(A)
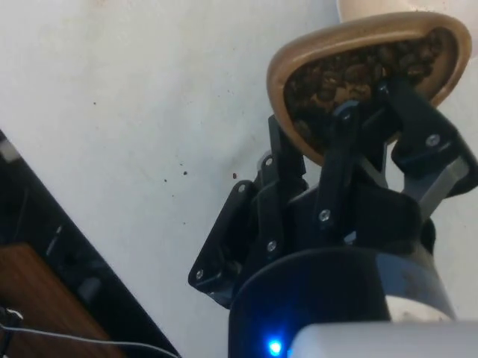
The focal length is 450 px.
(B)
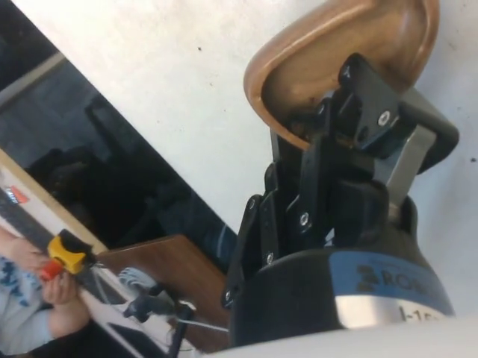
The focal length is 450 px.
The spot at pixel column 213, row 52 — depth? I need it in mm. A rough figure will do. 350 mm
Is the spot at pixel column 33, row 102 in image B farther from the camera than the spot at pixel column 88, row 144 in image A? Yep
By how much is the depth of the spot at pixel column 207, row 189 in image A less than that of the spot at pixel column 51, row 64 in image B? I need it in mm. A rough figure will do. 778 mm
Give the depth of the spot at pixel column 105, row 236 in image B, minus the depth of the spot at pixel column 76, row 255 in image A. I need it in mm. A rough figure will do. 338 mm
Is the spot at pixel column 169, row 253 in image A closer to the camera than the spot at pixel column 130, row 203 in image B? Yep
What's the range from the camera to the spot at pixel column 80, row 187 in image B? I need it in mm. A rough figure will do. 1250 mm
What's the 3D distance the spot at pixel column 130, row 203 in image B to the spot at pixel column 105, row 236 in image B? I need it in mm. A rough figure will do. 168 mm
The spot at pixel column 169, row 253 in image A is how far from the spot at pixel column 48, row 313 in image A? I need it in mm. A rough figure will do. 431 mm
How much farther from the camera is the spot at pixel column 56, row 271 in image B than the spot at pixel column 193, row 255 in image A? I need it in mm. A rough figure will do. 394 mm
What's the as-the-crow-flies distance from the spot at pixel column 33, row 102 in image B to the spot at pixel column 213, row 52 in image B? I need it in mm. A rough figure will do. 1990 mm
